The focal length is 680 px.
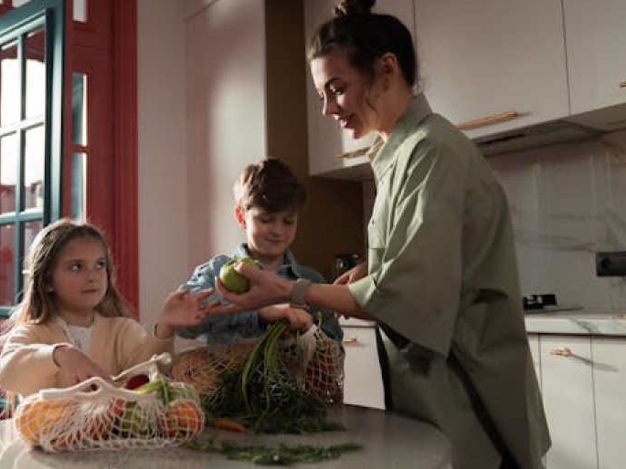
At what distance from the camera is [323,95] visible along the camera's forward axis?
3.91ft

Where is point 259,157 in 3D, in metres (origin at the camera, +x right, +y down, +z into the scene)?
(-0.24, -0.35, 3.05)

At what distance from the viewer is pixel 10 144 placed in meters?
2.91

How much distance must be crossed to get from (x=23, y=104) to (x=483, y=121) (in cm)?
186

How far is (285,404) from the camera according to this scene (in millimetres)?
918

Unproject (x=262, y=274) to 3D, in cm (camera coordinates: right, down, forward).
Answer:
(-7, 6, 97)

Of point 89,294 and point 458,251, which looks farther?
point 89,294

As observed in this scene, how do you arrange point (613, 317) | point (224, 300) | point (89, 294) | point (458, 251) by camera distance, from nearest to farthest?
1. point (458, 251)
2. point (224, 300)
3. point (89, 294)
4. point (613, 317)

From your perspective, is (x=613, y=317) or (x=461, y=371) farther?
(x=613, y=317)

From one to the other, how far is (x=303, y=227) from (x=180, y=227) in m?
0.75

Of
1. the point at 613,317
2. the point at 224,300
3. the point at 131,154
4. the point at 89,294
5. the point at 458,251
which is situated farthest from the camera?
the point at 131,154

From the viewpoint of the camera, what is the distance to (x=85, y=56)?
3290 mm

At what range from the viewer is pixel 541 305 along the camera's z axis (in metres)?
2.34

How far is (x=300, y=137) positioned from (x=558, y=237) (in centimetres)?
123

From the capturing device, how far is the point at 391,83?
3.66 ft

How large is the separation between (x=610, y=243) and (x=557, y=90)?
59cm

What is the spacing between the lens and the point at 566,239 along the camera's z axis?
2.53 metres

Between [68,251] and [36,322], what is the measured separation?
6.6 inches

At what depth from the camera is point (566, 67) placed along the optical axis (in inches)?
85.9

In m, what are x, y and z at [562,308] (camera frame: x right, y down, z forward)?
(0.87, 0.26, 2.40)

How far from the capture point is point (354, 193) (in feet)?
11.0

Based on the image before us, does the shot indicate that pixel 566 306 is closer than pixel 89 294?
No

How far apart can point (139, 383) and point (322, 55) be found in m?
0.60
